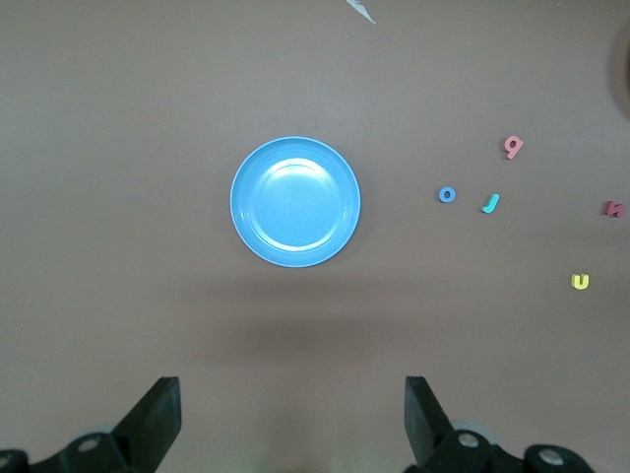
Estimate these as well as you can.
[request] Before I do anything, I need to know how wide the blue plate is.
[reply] Roughly 19.5 centimetres.
